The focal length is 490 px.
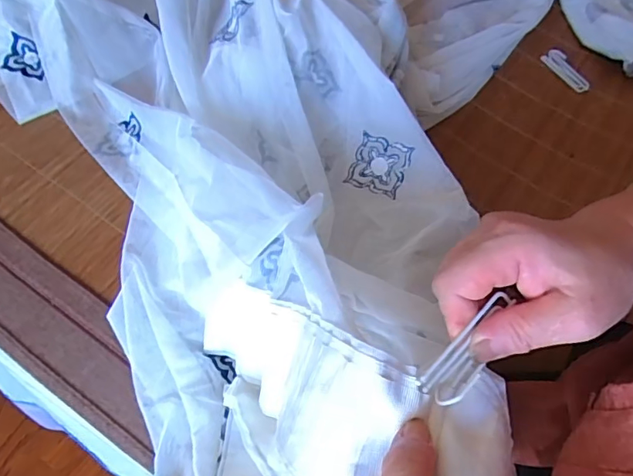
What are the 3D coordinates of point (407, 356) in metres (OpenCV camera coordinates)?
(0.058, 0.075, 0.309)

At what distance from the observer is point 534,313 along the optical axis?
0.746 ft

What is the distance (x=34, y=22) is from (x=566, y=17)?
0.662 m

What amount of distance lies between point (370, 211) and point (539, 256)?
0.210 m

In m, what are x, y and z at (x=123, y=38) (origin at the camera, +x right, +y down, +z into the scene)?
(-0.208, -0.215, 0.526)

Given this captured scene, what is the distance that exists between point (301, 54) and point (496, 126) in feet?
0.815

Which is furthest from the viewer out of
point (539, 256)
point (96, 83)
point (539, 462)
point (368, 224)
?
point (96, 83)

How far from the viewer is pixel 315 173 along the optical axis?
0.433m

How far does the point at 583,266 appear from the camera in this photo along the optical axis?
22.1 cm

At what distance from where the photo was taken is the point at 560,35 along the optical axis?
63.5 centimetres

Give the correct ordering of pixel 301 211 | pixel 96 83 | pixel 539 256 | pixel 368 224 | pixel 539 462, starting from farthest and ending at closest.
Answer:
1. pixel 96 83
2. pixel 368 224
3. pixel 301 211
4. pixel 539 462
5. pixel 539 256

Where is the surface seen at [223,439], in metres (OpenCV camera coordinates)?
(-0.069, 0.149, 0.361)

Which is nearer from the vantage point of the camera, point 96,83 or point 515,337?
point 515,337

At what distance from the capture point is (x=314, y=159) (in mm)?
434

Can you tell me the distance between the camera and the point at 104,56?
0.521 meters

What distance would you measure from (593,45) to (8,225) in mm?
709

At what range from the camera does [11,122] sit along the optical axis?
0.520m

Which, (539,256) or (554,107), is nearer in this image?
(539,256)

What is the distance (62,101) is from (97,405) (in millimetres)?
310

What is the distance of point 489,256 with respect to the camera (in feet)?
0.752

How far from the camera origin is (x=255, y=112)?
0.453m

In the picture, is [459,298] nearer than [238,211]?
Yes

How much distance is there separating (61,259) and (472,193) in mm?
413
